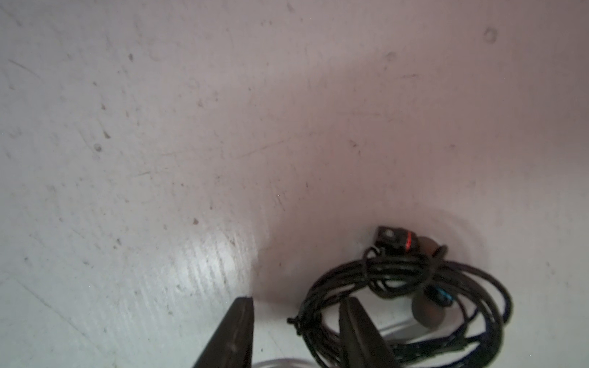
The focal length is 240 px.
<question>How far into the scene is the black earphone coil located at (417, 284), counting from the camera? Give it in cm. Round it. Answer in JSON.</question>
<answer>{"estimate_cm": 9}</answer>
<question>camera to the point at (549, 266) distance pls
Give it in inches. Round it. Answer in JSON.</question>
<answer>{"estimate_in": 4}</answer>
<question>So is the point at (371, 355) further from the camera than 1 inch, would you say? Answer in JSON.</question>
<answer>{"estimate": true}</answer>
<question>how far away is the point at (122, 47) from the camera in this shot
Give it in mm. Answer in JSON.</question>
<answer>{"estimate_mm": 87}</answer>
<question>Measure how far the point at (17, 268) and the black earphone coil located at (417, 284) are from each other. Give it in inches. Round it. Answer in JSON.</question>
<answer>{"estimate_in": 6}</answer>
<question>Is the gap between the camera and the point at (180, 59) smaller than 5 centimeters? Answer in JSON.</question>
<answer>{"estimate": false}</answer>
